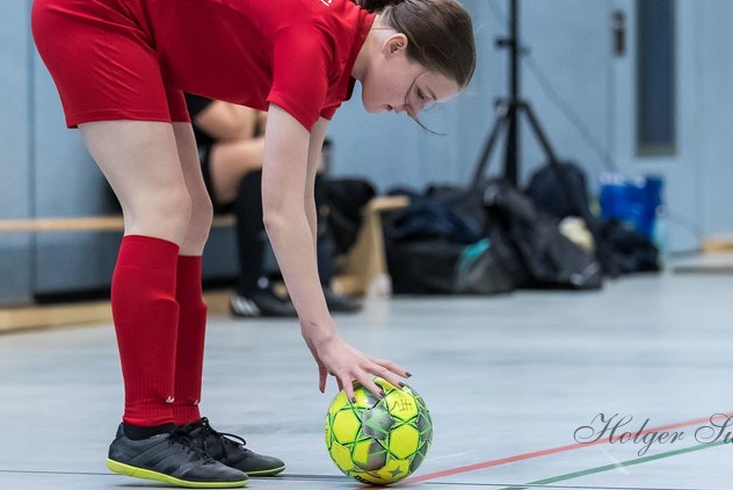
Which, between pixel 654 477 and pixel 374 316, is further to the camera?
pixel 374 316

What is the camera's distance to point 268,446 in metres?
7.11

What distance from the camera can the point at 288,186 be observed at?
5756mm

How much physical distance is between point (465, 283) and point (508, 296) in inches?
7.8

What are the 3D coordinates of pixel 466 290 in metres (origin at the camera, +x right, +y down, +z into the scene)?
(0.45, 0.20, 15.39)

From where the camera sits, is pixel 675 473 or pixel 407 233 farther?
pixel 407 233

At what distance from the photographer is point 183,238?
635cm

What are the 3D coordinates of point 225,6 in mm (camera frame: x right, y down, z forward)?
(-249, -421, 6087)

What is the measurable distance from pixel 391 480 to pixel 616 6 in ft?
46.2

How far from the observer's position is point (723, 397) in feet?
27.7

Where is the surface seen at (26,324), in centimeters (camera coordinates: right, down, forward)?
(-128, 30, 1299)

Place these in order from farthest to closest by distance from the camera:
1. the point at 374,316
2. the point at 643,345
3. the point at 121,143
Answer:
the point at 374,316 → the point at 643,345 → the point at 121,143

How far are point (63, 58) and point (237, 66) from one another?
0.31 m

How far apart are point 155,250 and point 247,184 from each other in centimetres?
685

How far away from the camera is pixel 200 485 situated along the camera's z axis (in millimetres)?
6139

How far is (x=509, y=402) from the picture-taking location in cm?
835

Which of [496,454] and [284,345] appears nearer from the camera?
[496,454]

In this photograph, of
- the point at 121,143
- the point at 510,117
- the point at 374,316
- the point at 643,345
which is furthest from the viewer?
the point at 510,117

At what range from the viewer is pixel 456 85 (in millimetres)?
5902

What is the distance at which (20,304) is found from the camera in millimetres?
13747

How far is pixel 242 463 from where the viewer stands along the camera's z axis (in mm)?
6397

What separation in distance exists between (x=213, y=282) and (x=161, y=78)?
9013 mm

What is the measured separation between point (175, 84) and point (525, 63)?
40.4ft
